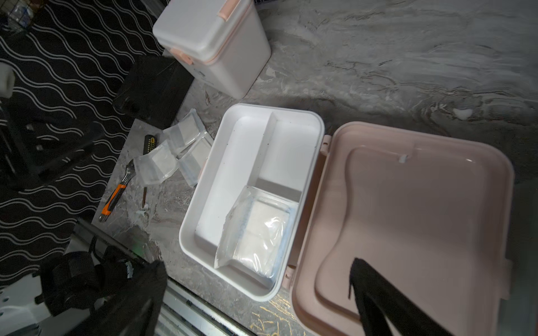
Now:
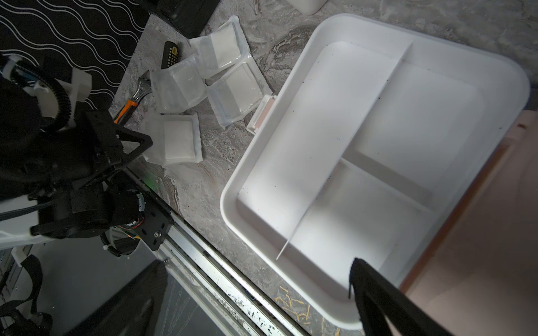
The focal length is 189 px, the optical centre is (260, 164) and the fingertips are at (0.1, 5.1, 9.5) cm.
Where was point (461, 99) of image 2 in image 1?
[307, 134]
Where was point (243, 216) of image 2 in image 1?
[199, 246]
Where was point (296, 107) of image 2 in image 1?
[225, 160]
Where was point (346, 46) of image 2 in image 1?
[248, 118]
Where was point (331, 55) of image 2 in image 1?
[240, 125]
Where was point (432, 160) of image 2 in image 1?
[299, 172]
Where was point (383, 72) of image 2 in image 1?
[262, 129]
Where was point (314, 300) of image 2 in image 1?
[253, 293]
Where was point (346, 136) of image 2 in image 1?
[248, 171]
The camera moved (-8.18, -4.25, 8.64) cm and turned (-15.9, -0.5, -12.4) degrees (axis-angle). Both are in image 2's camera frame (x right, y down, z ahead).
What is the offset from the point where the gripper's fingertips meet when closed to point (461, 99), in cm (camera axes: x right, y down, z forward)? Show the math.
In image 1: (307, 134)
Lens distortion: small
With the camera's turn undone = (307, 134) rotated by (15.9, 0.5, 12.4) degrees = (324, 89)
Shift in x = 324 − 461 = -137 px
Pixels from centre = 324 − 260 = 64 px
Depth = (focal length × move right − pixels from centre × move ahead) / shift = (189 × (-8.18) − 64 × 8.64) / (-137) = (-1546.02 − 552.96) / (-137) = -2098.98 / (-137) = 15.3 cm
Right of the camera ≈ 16.4 cm
Down from the camera ≈ -4.9 cm
Offset = (right, down, depth) − fingertips = (16.4, -4.9, 15.3) − (0.1, 5.1, 9.5) = (16.3, -10.0, 5.8) cm
Would closing now pinch that exact spot? no
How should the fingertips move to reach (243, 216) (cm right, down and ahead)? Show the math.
In image 1: (199, 246)
Lens distortion: small
With the camera's turn undone = (199, 246) rotated by (15.9, 0.5, 12.4) degrees = (195, 176)
Shift in x = 195 − 243 = -48 px
Pixels from centre = 195 − 260 = -65 px
Depth = (focal length × move right − pixels from centre × move ahead) / shift = (189 × (-8.18) − (-65) × 8.64) / (-48) = (-1546.02 − (-561.6)) / (-48) = -984.42 / (-48) = 20.5 cm
Right of the camera ≈ -1.9 cm
Down from the camera ≈ 5.3 cm
Offset = (right, down, depth) − fingertips = (-1.9, 5.3, 20.5) − (0.1, 5.1, 9.5) = (-2.0, 0.2, 11.0) cm
Would closing now pinch that exact spot? no
